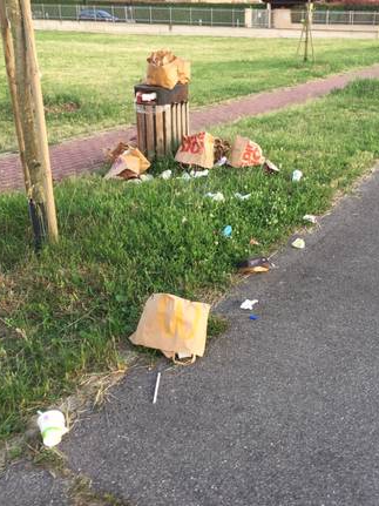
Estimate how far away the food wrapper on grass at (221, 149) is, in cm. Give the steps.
Opposite edges: (218, 137), (217, 163)
True size ≈ 30.5 cm
Apparent size = sqrt((218 - 217)^2 + (163 - 137)^2) = 26 px
Focal length ≈ 600 px
Distance from the camera = focal length * true size / apparent size = 600 * 30.5 / 26 = 703.8 cm
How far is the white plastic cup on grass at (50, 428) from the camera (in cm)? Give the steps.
Opposite edges: (52, 409), (52, 448)
True size ≈ 17.6 cm
Apparent size = 448 - 409 = 39 px
Distance from the camera = focal length * true size / apparent size = 600 * 17.6 / 39 = 270.8 cm
